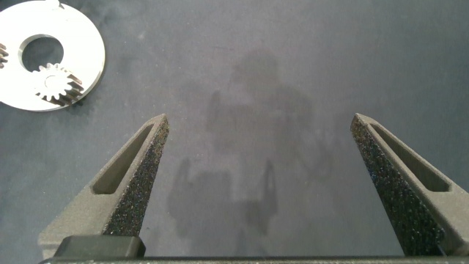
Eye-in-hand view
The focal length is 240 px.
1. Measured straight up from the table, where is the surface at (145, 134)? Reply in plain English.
The surface at (145, 134) is 7.3 inches above the table.
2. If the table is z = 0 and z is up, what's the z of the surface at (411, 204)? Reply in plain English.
Measured up from the table, the surface at (411, 204) is at 8.6 inches.
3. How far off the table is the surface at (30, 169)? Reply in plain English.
Relative to the table, the height of the surface at (30, 169) is 0.0 inches.
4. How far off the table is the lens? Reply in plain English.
The lens's height over the table is 11.5 inches.
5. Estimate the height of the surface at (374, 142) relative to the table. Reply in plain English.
The surface at (374, 142) is 7.9 inches above the table.
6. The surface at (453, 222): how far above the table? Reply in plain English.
Relative to the table, the height of the surface at (453, 222) is 9.1 inches.
